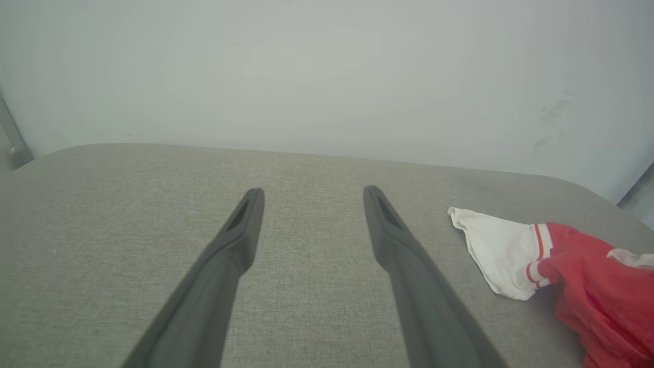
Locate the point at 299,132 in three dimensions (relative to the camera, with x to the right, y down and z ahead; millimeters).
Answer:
(-66, -112, 637)

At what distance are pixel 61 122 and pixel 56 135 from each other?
0.145 feet

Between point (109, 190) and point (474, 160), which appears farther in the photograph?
point (474, 160)

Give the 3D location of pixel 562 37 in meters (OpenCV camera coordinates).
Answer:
(0.579, -0.337, 0.569)

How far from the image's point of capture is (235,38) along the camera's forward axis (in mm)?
519

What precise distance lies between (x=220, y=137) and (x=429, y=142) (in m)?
0.556

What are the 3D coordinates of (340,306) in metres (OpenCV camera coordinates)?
(0.013, 0.113, 0.214)

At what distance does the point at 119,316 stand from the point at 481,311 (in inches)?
12.16

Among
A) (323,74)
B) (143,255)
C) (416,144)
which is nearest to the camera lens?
(143,255)

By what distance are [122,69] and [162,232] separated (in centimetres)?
48.7

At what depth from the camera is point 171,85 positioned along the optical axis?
0.556 metres

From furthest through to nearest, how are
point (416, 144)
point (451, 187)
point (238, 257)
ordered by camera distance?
point (416, 144)
point (451, 187)
point (238, 257)

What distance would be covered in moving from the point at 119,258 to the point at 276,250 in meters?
0.144

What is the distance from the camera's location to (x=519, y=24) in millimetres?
550

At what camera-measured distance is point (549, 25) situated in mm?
554

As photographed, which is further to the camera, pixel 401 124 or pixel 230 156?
pixel 401 124

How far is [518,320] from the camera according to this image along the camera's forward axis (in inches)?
8.78

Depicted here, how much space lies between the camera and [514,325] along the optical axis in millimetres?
218

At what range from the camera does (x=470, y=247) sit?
0.962 feet

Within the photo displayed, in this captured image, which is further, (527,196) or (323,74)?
(323,74)

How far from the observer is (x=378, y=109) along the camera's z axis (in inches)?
24.60

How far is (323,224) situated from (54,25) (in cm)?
68.9

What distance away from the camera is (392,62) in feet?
1.871
